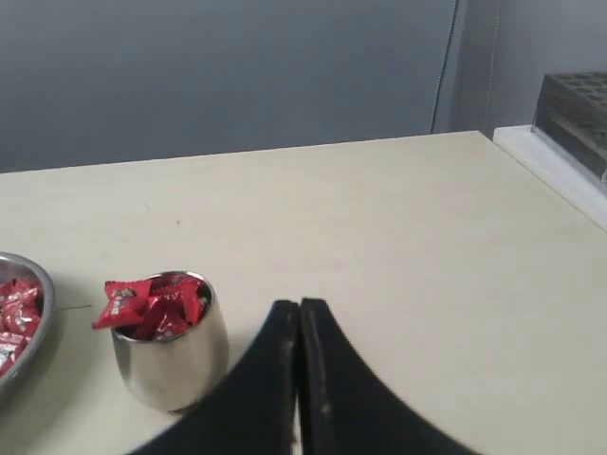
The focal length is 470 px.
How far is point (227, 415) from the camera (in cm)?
6.8
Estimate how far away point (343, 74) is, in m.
0.90
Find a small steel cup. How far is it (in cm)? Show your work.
Location: (175, 360)
Edge pixels: (116, 352), (225, 329)
Size in pixels = √((225 - 116)² + (352 - 329)²) = 111 px
Physical size ≈ 6.9 cm
Distance = focal length · physical size / size in pixels = 470 · 6.9 / 111 = 29.2 cm
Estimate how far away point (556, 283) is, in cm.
42.3
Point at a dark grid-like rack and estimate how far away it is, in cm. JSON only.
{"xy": [576, 103], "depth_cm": 56.9}
